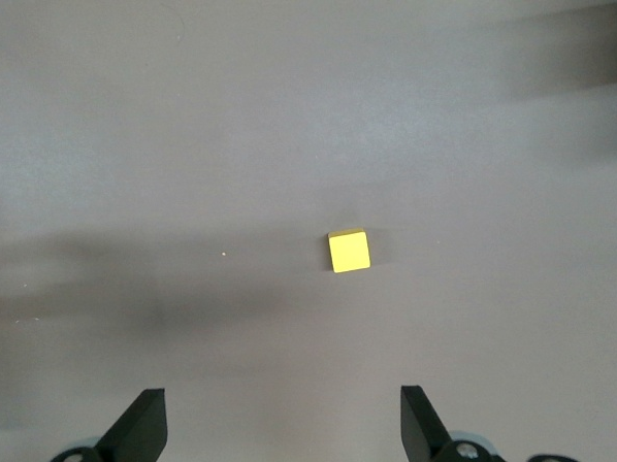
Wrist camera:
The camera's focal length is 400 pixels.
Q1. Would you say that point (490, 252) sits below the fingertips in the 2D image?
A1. No.

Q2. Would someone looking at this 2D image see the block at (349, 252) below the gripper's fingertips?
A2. No.

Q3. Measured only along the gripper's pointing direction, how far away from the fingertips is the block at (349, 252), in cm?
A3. Approx. 37.9 centimetres.

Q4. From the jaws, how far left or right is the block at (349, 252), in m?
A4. About 0.067 metres to the right.

